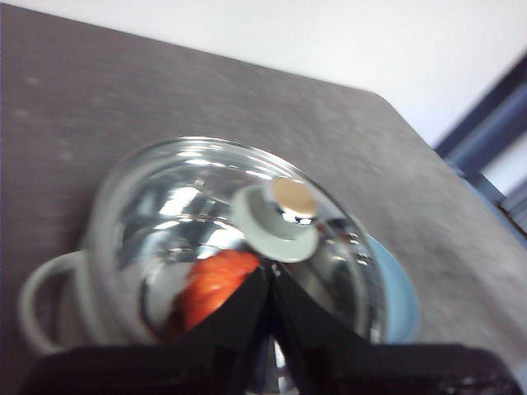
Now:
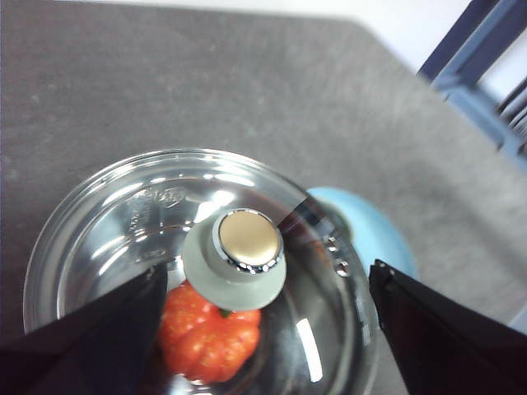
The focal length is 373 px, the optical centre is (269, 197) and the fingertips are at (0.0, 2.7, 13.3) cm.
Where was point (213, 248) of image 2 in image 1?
[264, 201]
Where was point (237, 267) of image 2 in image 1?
[284, 217]
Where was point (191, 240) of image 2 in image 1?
[240, 202]
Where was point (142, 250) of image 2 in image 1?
[180, 233]
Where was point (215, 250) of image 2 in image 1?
[266, 204]
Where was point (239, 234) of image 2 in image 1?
[287, 195]
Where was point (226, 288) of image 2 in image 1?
[269, 239]
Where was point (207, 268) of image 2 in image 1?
[254, 222]
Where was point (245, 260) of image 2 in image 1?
[291, 213]
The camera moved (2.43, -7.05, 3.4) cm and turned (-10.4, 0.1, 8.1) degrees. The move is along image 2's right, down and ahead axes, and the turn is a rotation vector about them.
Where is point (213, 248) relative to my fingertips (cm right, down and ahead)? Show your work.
In image 1: (264, 201)
Lens distortion: small
With the camera's turn undone = (264, 201) rotated by (10.4, -0.1, -8.1) degrees = (259, 134)
Disparity in y = 134 - 248 = -114 px
Pixels from centre = 134 - 197 = -63 px
Depth = (focal length * move down - pixels from centre * move ahead) / disparity = (373 * (-7.05) - (-63) * 3.4) / (-114) = (-2629.65 - (-214.2)) / (-114) = -2415.45 / (-114) = 21.2 cm
Right of the camera = (x - centre x) * depth / focal length = (213 - 269) * 21.2 / 373 = -3.2 cm
Down from the camera = (y - centre y) * depth / focal length = (248 - 197) * 21.2 / 373 = 2.9 cm
From the fingertips = (right, down, depth) - fingertips = (-3.2, 2.9, 21.2) - (0.0, 2.7, 13.3) = (-3.2, 0.2, 7.9) cm
Between the fingers? no
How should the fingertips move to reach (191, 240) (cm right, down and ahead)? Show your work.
In image 1: (240, 202)
Lens distortion: small
With the camera's turn undone = (240, 202) rotated by (10.4, -0.1, -8.1) degrees = (235, 138)
Disparity in y = 138 - 240 = -102 px
Pixels from centre = 138 - 197 = -59 px
Depth = (focal length * move down - pixels from centre * move ahead) / disparity = (373 * (-7.05) - (-59) * 3.4) / (-102) = (-2629.65 - (-200.6)) / (-102) = -2429.05 / (-102) = 23.8 cm
Right of the camera = (x - centre x) * depth / focal length = (191 - 269) * 23.8 / 373 = -5.0 cm
Down from the camera = (y - centre y) * depth / focal length = (240 - 197) * 23.8 / 373 = 2.7 cm
From the fingertips = (right, down, depth) - fingertips = (-5.0, 2.7, 23.8) - (0.0, 2.7, 13.3) = (-5.0, 0.0, 10.5) cm
Between the fingers? no
